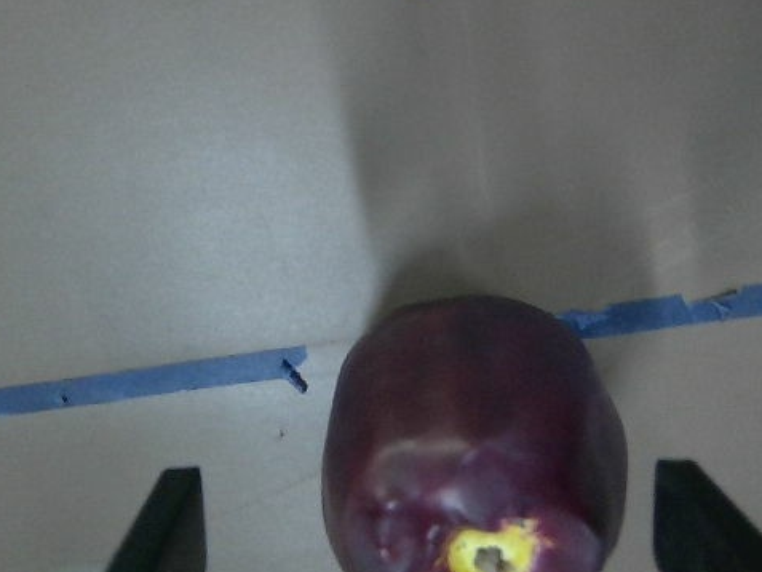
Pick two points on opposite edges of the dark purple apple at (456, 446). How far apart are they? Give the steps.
Actual size ≈ 6.8 cm
Edge pixels: (326, 446), (625, 446)
Size in pixels = 625 - 326 = 299 px
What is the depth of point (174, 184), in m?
0.210
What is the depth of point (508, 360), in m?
0.162
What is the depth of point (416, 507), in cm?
15.0
